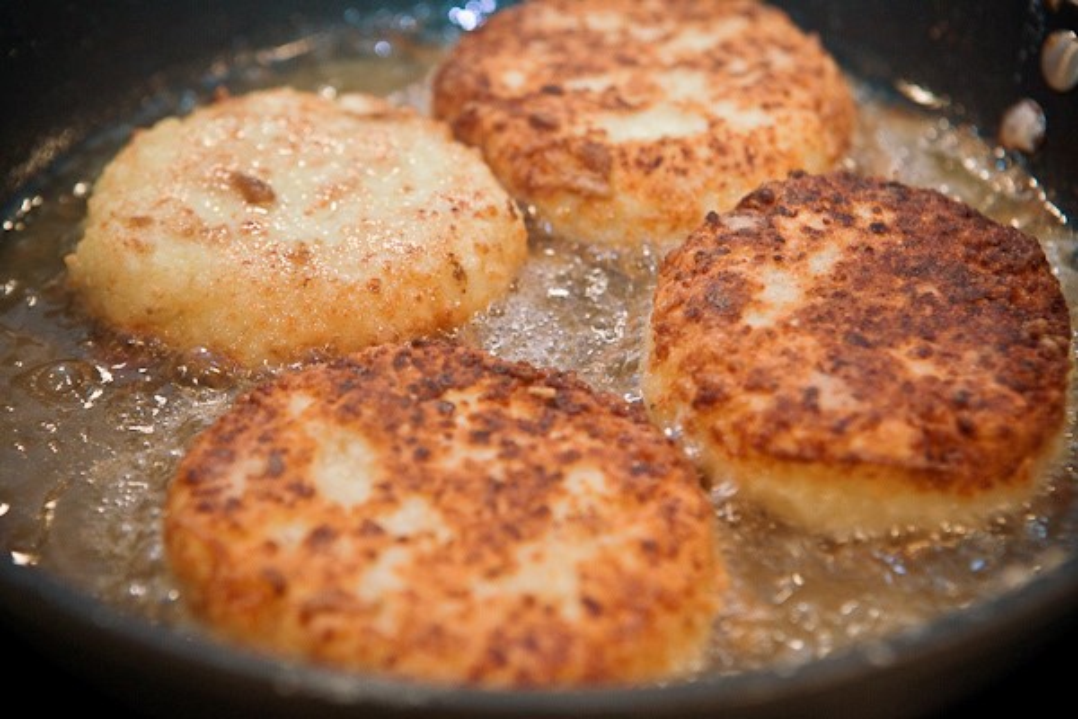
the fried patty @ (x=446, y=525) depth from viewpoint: 0.27 meters
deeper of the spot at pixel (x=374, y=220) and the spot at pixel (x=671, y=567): the spot at pixel (x=374, y=220)
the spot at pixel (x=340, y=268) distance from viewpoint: 0.33 meters
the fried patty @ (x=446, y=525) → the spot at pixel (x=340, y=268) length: 0.08 meters
